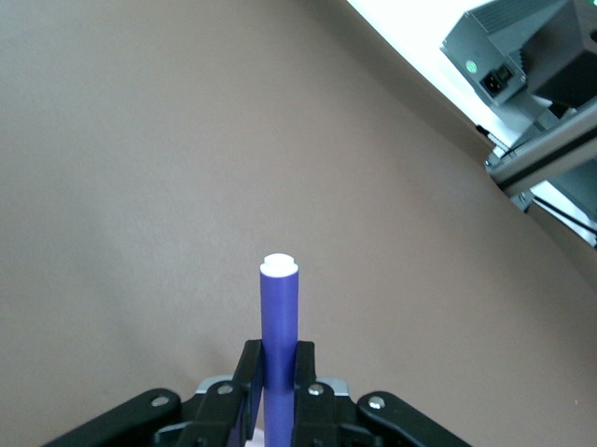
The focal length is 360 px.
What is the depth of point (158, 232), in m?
0.309
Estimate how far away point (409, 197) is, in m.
0.379
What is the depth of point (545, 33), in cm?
41.2
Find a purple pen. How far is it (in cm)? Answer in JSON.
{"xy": [278, 269], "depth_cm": 14.5}
